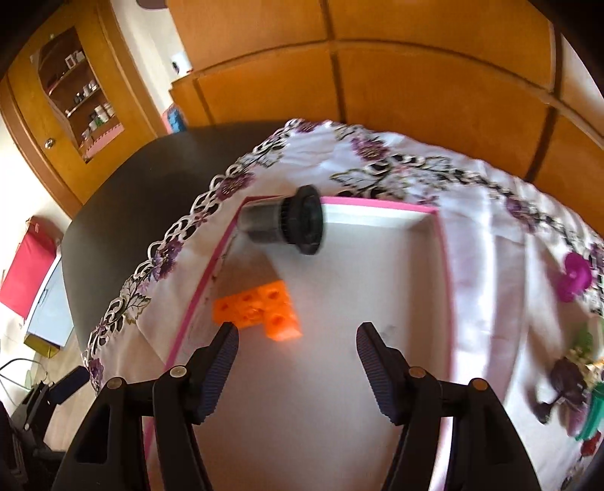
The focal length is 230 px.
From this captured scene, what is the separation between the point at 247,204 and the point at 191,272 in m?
0.096

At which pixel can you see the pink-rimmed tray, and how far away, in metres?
[381, 207], 0.192 metres

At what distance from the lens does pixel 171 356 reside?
0.489ft

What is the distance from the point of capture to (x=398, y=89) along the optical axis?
273 millimetres

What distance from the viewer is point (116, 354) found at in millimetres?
191

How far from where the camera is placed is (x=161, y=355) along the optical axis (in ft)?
0.596

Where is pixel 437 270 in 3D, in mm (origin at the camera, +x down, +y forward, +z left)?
(5, 157, -109)

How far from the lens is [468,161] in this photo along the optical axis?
248 millimetres

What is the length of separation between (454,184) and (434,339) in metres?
0.201

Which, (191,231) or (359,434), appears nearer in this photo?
(359,434)

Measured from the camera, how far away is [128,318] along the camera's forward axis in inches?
8.49

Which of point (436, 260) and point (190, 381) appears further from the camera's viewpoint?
point (436, 260)

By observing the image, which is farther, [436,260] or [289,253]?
[289,253]

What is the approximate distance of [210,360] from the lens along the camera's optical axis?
0.083 metres

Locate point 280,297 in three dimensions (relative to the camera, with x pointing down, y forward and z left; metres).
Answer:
(0.024, 0.166, 0.012)

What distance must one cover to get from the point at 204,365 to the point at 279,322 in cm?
8.4

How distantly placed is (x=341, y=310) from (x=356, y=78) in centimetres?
37.9

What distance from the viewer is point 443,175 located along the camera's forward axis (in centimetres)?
23.8
